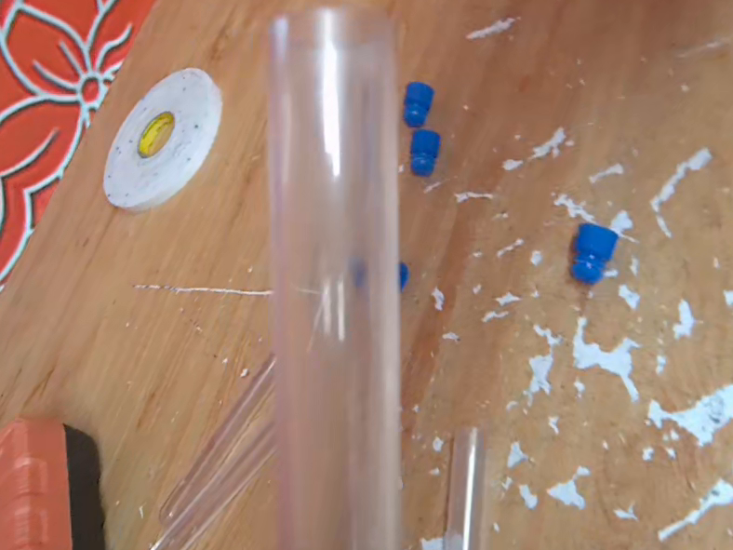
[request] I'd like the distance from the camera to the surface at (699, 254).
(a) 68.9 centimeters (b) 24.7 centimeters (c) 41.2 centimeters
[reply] b
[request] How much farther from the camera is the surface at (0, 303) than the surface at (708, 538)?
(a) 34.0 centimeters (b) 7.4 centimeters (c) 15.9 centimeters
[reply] a
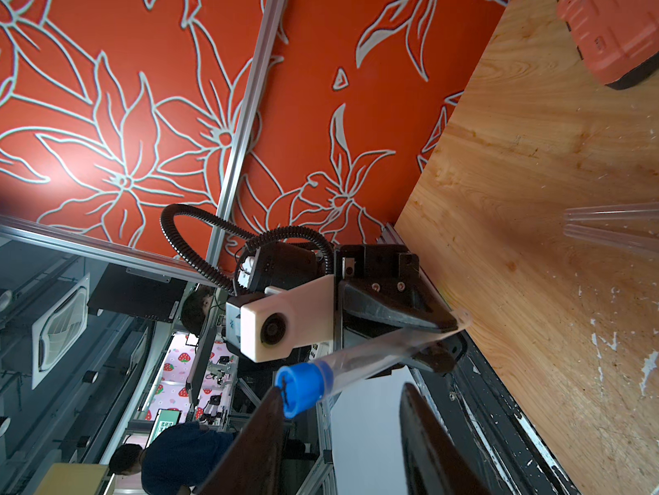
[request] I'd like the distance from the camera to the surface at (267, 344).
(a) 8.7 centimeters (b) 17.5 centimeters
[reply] b
